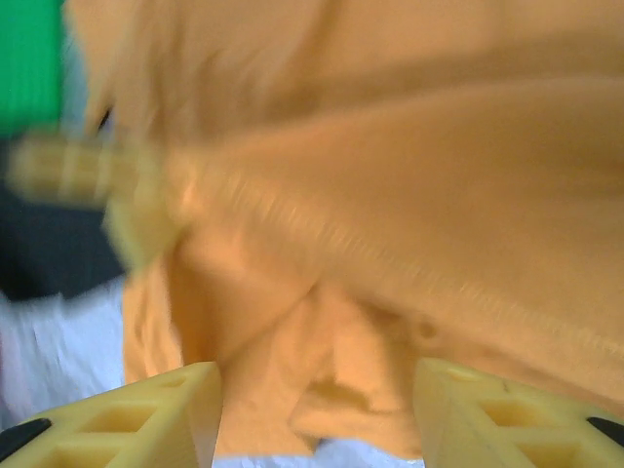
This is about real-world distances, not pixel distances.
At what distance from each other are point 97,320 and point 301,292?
305 millimetres

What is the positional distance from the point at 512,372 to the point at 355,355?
72mm

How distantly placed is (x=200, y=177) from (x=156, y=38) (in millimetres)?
300

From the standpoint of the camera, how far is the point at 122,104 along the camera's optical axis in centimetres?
40.6

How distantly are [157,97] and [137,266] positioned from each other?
0.27 meters

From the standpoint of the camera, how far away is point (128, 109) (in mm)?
397

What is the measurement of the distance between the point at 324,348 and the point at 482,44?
0.603ft

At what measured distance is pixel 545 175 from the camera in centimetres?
15.9

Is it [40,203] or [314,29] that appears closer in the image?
[40,203]

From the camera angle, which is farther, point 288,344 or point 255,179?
point 288,344

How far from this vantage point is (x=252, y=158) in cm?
14.6

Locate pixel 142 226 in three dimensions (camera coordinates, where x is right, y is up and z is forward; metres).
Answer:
(-0.062, 0.003, 0.138)

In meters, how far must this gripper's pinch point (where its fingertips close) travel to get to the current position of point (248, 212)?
0.07

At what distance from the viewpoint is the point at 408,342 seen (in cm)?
18.3

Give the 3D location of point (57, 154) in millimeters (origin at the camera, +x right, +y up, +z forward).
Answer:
(-94, 29, 138)

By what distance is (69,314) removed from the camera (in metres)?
0.46

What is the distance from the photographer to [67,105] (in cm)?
49.7

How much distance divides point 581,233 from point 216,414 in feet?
0.50

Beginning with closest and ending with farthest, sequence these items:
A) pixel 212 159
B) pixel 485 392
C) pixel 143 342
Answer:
1. pixel 485 392
2. pixel 212 159
3. pixel 143 342

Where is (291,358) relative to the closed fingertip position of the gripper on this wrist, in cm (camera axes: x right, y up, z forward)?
(-1.6, -4.5, 15.5)

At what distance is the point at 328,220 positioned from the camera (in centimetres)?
14.4

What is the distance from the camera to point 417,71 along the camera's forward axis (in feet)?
0.69

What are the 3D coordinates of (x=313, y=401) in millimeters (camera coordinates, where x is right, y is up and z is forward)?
(0, -89, 203)

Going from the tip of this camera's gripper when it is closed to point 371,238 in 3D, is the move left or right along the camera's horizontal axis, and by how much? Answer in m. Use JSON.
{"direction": "right", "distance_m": 0.021}

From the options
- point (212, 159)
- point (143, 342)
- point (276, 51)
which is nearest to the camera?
point (212, 159)

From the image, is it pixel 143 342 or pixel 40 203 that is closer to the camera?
pixel 40 203

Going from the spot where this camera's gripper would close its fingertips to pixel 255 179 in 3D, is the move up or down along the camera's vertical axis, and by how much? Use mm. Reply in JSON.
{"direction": "up", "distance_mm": 56}
